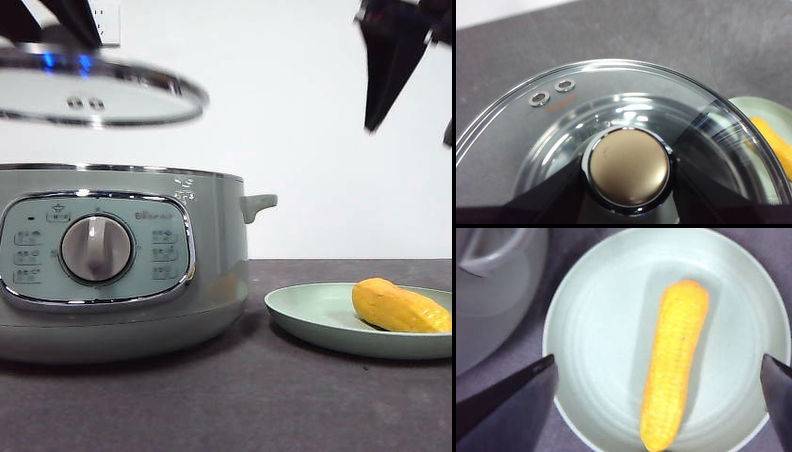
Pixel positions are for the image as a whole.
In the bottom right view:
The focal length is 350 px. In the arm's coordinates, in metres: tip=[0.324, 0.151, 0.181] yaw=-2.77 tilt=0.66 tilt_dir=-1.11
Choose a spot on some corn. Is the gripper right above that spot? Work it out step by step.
Corn: at (673, 363)
Where the gripper would land: (669, 381)
Offset right in the image ~ 0.003 m
Offset up in the image ~ 0.014 m
Image right, in the arm's axes = (cos(yaw), sin(yaw)) = (cos(-2.77), sin(-2.77)) = (-0.932, -0.363)
Image up, in the arm's axes = (-sin(yaw), cos(yaw)) = (0.363, -0.932)
Move = offset right * image right + offset up * image up = 0.003 * (-0.932, -0.363) + 0.014 * (0.363, -0.932) = (0.002, -0.014) m
New position = tip + move = (0.324, 0.151) + (0.002, -0.014) = (0.326, 0.137) m
Distance to move = sqrt(0.002**2 + (-0.014)**2) = 0.014 m
Lined up (within 0.02 m)? 0.014 < 0.02, so yes
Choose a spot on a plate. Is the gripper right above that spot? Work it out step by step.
Plate: at (600, 313)
Where the gripper would land: (669, 381)
Offset right in the image ~ -0.064 m
Offset up in the image ~ 0.061 m
Image right, in the arm's axes = (cos(yaw), sin(yaw)) = (cos(-2.77), sin(-2.77)) = (-0.932, -0.363)
Image up, in the arm's axes = (-sin(yaw), cos(yaw)) = (0.363, -0.932)
Move = offset right * image right + offset up * image up = -0.064 * (-0.932, -0.363) + 0.061 * (0.363, -0.932) = (0.082, -0.034) m
New position = tip + move = (0.324, 0.151) + (0.082, -0.034) = (0.406, 0.117) m
Distance to move = sqrt(0.082**2 + (-0.034)**2) = 0.089 m
Lined up (within 0.02 m)? 0.089 >= 0.02, so no
